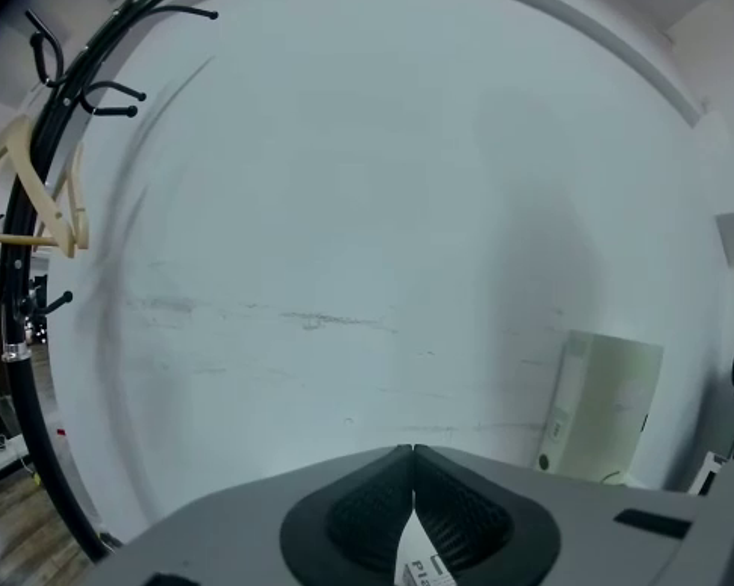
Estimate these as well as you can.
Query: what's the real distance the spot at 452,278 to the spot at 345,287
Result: Roughly 6.0 inches
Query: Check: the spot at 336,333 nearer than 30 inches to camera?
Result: Yes
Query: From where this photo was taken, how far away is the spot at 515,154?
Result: Roughly 12.6 inches
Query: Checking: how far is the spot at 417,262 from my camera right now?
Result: Roughly 12.6 inches
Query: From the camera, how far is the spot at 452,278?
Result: Roughly 12.3 inches
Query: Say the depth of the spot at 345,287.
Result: Roughly 12.8 inches
